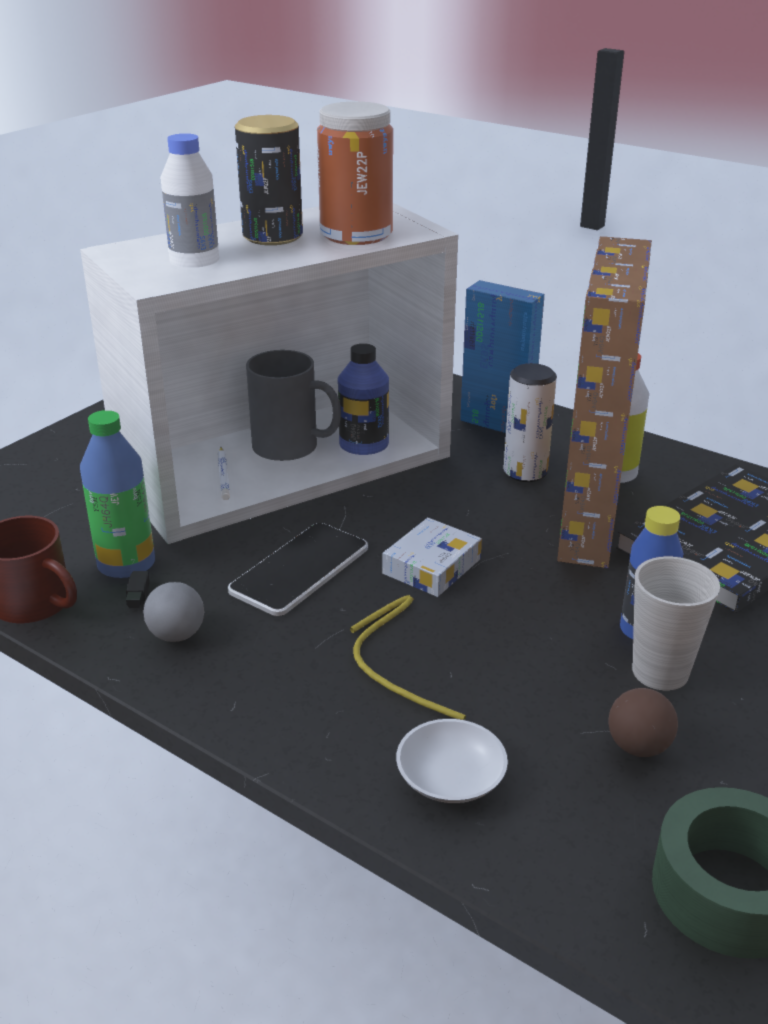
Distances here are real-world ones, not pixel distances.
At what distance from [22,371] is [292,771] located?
258.0 centimetres

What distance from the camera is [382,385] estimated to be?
127.2 centimetres

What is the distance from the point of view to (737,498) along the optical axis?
1218mm

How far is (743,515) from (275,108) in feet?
18.048

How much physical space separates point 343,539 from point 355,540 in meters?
0.013

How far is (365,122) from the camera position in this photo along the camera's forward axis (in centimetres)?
109.1

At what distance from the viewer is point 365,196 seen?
112.8 centimetres

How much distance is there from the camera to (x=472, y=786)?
2.882ft

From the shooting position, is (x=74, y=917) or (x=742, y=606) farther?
(x=74, y=917)

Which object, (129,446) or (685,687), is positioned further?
(129,446)

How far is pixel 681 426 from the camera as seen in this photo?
2909 mm

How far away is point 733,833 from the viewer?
818mm

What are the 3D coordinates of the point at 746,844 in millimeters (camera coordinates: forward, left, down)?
(819, -275, 252)

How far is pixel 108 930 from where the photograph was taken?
1.589 metres

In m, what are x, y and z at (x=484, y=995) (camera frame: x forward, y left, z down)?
(1.502, -0.140, 0.672)

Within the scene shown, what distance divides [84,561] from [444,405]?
1.492ft

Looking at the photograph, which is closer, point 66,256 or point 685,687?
point 685,687

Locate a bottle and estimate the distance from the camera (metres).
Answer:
(189,204), 1.067 metres
